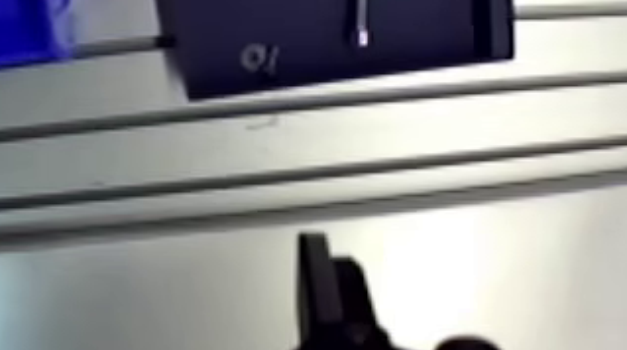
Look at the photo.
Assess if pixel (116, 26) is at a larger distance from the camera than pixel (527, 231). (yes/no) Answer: No
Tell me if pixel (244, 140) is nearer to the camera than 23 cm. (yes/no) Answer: No
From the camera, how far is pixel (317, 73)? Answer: Roughly 47.5 cm.
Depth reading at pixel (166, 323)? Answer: Approximately 53.1 cm.
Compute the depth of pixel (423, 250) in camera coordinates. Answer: About 53.7 cm.
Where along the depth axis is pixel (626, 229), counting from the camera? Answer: Close to 55.6 cm.
